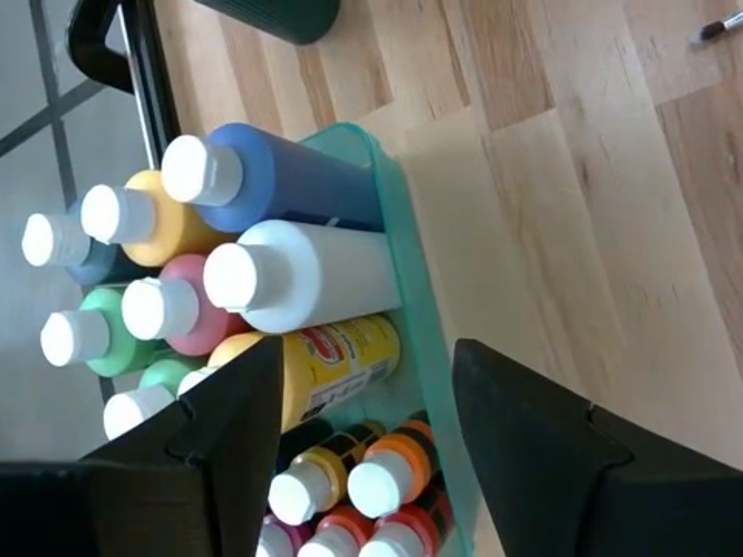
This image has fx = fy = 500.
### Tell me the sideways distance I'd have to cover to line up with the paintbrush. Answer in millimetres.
right by 180

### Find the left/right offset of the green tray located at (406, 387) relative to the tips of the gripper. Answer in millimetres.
right by 41

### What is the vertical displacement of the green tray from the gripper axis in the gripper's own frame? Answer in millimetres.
down by 124

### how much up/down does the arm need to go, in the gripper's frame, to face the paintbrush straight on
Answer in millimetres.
up by 86

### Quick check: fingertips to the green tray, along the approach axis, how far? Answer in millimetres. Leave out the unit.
193

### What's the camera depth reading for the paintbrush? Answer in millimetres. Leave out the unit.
250

